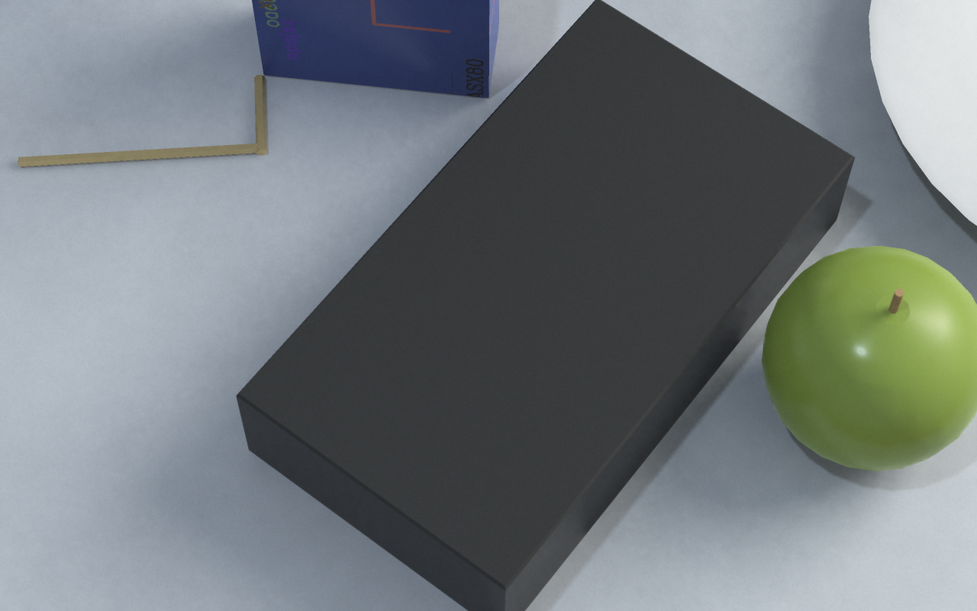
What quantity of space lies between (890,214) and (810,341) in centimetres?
9.6

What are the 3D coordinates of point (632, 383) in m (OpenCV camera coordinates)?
(0.041, 0.022, 0.609)

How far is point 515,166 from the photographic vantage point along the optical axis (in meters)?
0.64

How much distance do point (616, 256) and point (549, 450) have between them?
2.56 inches

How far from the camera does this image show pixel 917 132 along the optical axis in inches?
26.40

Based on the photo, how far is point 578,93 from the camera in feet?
2.15

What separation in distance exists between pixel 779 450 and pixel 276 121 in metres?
0.19

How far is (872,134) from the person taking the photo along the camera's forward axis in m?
0.69

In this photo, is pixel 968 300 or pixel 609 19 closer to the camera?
pixel 968 300

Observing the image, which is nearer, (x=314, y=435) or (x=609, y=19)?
(x=314, y=435)

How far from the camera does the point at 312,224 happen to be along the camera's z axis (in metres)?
0.68

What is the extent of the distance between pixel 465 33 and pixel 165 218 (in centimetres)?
11.1

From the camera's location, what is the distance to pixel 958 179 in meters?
0.66

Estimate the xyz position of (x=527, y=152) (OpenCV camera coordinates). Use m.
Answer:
(0.012, -0.046, 0.644)

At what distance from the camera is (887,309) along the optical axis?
1.958ft

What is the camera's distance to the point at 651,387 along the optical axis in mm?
608

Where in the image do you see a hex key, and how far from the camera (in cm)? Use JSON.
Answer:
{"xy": [170, 152], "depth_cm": 68.6}
